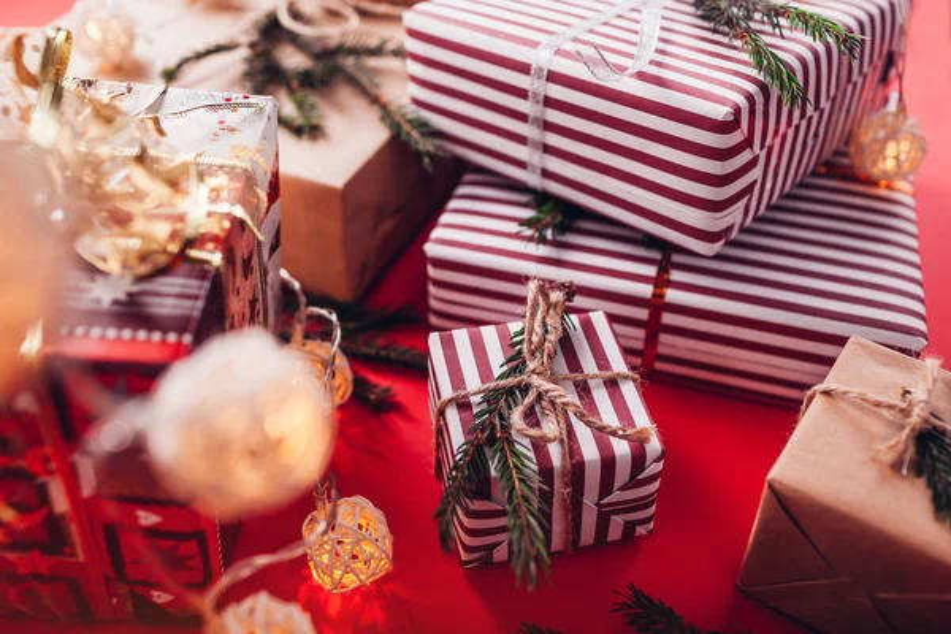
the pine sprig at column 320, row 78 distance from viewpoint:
76.2 cm
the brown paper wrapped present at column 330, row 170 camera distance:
69.2 cm
